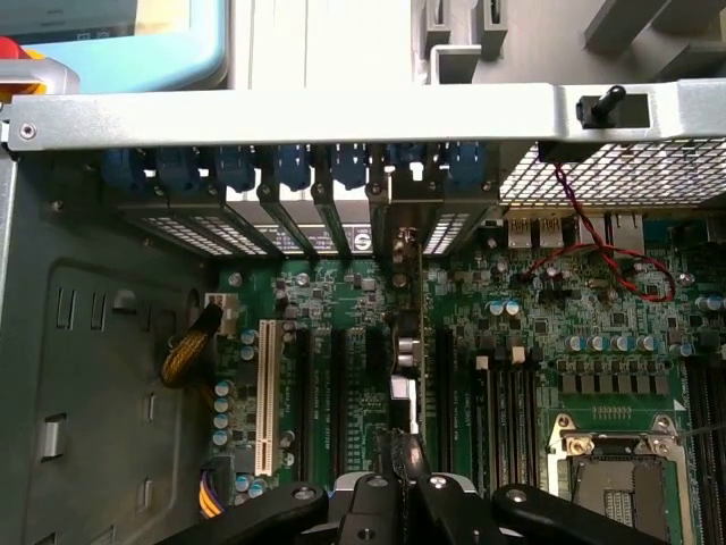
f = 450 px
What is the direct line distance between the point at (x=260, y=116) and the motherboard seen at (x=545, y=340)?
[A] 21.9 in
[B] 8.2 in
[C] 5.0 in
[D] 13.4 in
B
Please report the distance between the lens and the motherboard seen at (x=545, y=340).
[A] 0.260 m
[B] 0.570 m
A
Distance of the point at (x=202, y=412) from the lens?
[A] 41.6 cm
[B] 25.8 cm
B
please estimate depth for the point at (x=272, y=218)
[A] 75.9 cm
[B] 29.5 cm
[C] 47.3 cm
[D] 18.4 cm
D
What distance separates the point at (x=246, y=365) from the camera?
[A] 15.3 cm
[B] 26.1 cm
B
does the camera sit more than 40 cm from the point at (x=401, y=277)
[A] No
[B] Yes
A
